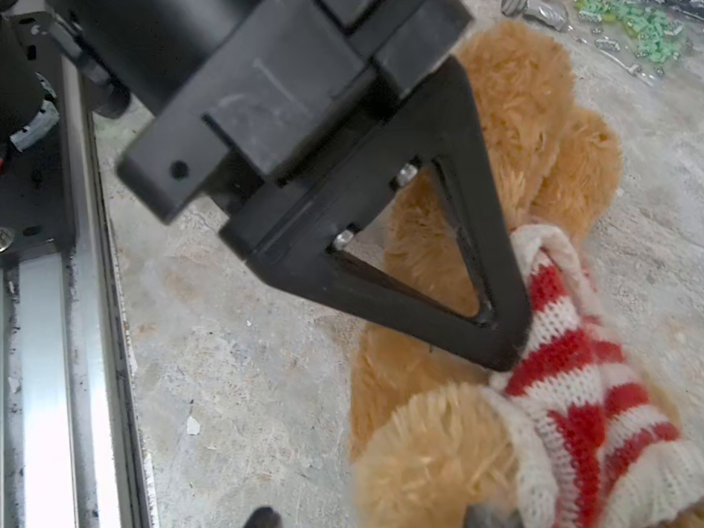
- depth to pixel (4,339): 0.266 meters
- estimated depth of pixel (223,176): 0.099 meters
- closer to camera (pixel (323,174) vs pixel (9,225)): Pixel (323,174)
